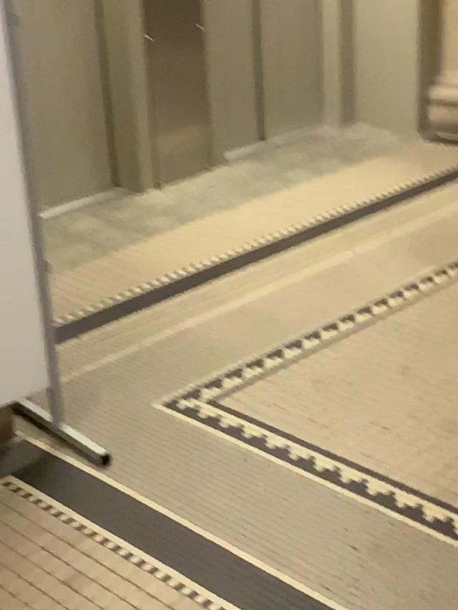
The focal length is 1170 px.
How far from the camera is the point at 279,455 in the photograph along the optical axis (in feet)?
9.44

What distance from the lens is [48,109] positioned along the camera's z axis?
4.69m

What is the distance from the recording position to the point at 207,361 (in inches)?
133

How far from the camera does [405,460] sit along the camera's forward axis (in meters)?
2.83

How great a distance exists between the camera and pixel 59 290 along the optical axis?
394 cm

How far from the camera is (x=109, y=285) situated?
13.1 feet

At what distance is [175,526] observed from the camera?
8.60 feet

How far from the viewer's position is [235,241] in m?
4.34

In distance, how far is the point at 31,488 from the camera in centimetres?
279
